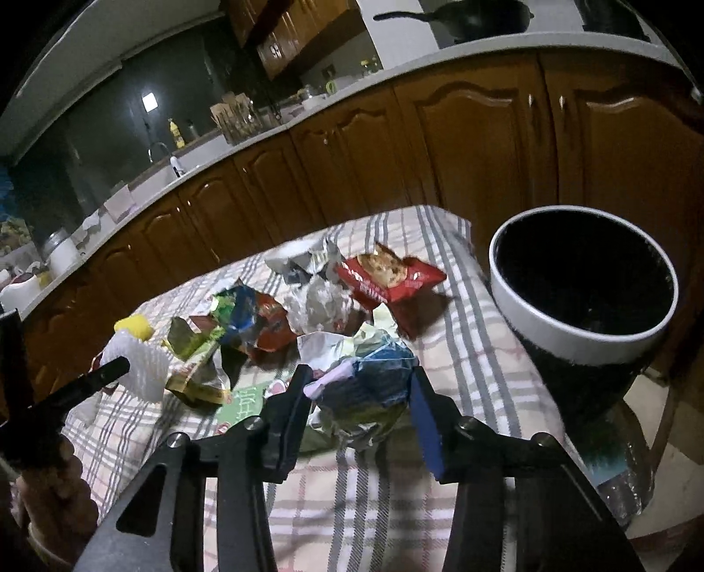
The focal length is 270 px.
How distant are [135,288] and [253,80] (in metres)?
1.780

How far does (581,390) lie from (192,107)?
240.8 cm

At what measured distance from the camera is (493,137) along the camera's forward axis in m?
0.500

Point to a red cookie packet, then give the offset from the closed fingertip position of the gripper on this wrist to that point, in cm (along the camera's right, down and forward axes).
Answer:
(387, 277), offset (2.3, -5.8, 9.7)

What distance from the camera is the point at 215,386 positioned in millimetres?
233

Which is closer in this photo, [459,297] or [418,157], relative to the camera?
[459,297]

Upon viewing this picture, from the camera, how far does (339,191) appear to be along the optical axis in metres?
1.299

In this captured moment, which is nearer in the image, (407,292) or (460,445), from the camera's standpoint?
(460,445)

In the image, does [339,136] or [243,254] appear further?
[243,254]

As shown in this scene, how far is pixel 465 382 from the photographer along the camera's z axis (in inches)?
6.64

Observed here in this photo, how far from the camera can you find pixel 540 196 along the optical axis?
0.497 meters

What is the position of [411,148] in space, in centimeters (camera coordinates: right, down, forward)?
(16.7, -48.5, 74.6)

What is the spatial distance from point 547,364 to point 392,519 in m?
0.152

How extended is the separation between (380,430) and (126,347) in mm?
262

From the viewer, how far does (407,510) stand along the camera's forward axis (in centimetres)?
11.9

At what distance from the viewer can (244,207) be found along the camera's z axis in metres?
1.365

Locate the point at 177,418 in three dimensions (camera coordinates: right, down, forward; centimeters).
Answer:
(-19.8, 12.6, 22.9)

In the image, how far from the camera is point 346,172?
113.2cm
